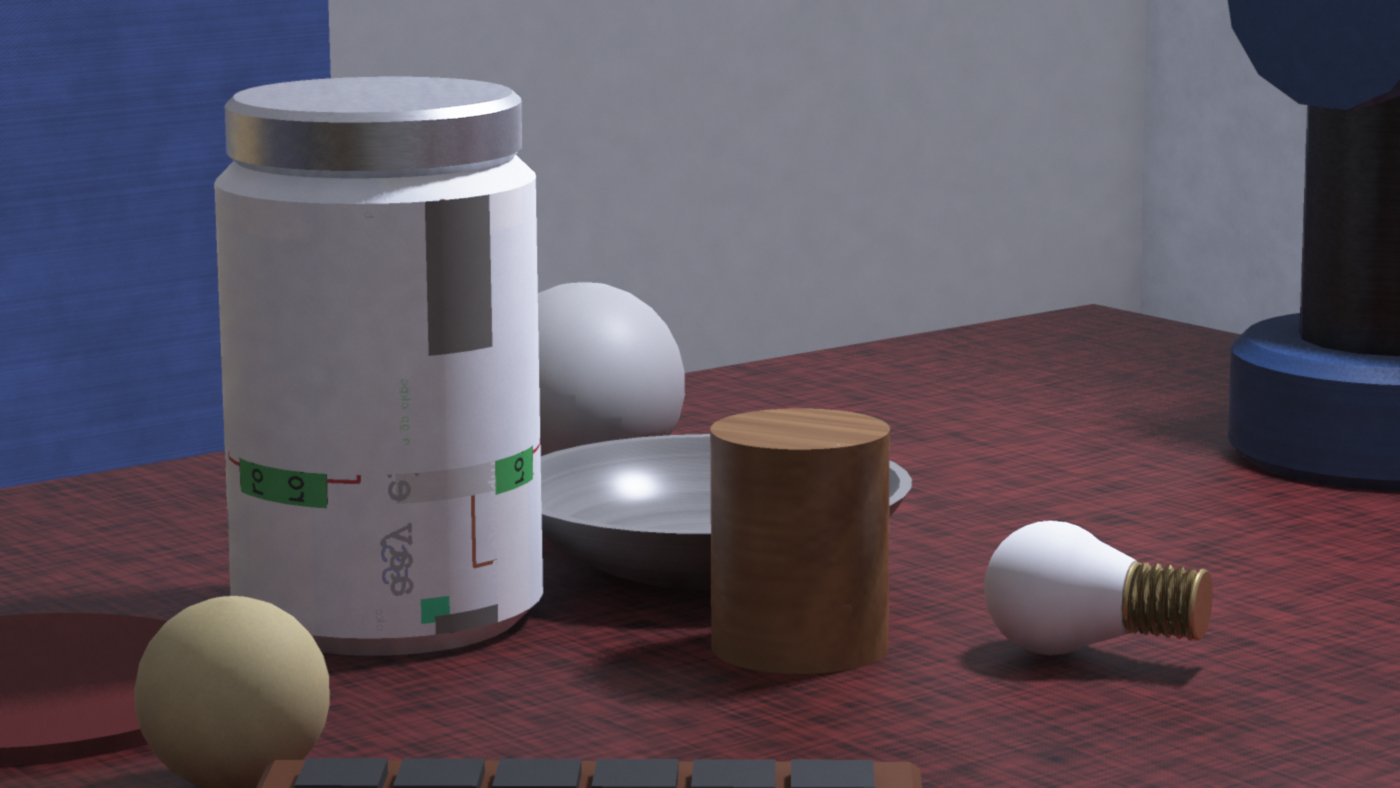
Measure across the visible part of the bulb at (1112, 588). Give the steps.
Real size ≈ 5.2 cm
Opposite edges: (984, 588), (1212, 588)
Size in the image = 1212 - 984 = 228 px
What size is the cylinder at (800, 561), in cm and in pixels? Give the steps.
Real size ≈ 6.3 cm
Opposite edges: (800, 409), (800, 673)
Size in the image = 673 - 409 = 264 px
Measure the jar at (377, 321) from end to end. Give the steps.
Real size ≈ 13.8 cm
Opposite edges: (373, 77), (383, 654)
Size in the image = sqrt((383 - 373)^2 + (654 - 77)^2) = 577 px
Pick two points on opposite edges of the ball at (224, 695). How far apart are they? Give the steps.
Real size ≈ 3.9 cm
Opposite edges: (147, 742), (314, 641)
Size in the image = sqrt((314 - 147)^2 + (742 - 641)^2) = 195 px
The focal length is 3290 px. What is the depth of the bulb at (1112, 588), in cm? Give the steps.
Depth = focal length * real size / size in the image = 3290 * 5.2 / 228 = 75.0 cm
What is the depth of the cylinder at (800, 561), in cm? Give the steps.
Depth = focal length * real size / size in the image = 3290 * 6.3 / 264 = 78.5 cm
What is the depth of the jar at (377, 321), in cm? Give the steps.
Depth = focal length * real size / size in the image = 3290 * 13.8 / 577 = 78.7 cm
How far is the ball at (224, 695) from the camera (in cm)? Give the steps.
Depth = focal length * real size / size in the image = 3290 * 3.9 / 195 = 65.8 cm
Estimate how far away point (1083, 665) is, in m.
0.759
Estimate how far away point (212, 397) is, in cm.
266.1
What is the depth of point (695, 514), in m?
0.875
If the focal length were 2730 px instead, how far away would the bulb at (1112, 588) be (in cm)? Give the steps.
Depth = focal length * real size / size in the image = 2730 * 5.2 / 228 = 62.3 cm
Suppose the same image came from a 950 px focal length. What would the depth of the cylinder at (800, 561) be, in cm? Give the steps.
Depth = focal length * real size / size in the image = 950 * 6.3 / 264 = 22.7 cm
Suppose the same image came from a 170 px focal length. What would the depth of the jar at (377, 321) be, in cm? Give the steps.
Depth = focal length * real size / size in the image = 170 * 13.8 / 577 = 4.1 cm
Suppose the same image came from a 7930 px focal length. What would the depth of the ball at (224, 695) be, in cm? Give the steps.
Depth = focal length * real size / size in the image = 7930 * 3.9 / 195 = 158.6 cm
